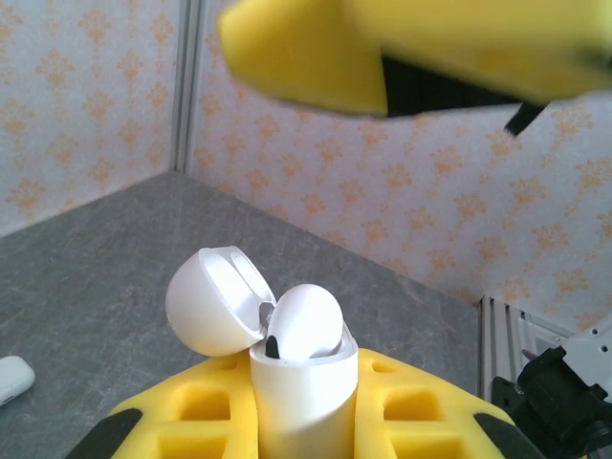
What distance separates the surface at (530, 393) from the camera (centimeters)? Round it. around 40 centimeters
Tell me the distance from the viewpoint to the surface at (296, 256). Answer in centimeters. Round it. around 69 centimeters
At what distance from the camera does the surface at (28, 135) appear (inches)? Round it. around 22 inches
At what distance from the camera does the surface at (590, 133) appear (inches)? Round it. around 22 inches
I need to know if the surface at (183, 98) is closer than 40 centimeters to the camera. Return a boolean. false
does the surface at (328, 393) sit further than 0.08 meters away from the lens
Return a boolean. false
